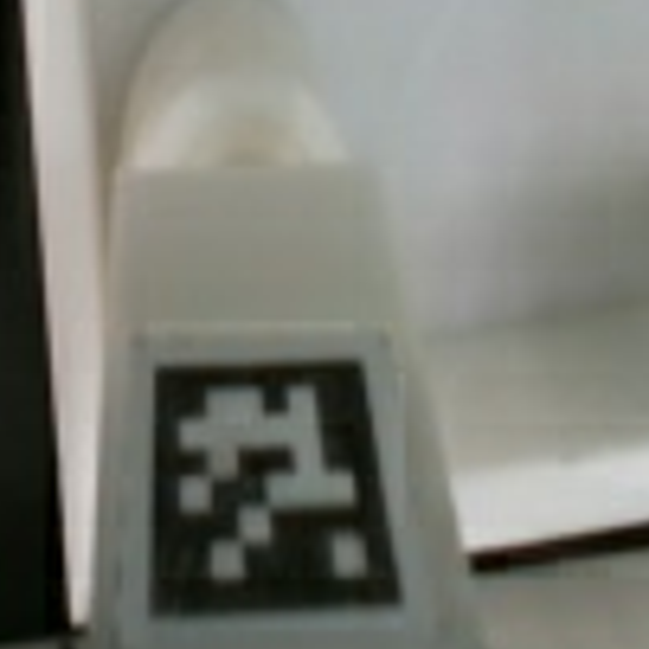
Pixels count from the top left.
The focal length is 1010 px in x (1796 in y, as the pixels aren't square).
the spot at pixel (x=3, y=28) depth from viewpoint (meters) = 0.145
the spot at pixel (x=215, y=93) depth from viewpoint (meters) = 0.112
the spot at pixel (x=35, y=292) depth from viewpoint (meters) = 0.155
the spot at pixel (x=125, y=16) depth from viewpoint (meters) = 0.147
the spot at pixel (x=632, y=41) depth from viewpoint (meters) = 0.162
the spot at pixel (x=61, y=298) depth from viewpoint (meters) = 0.119
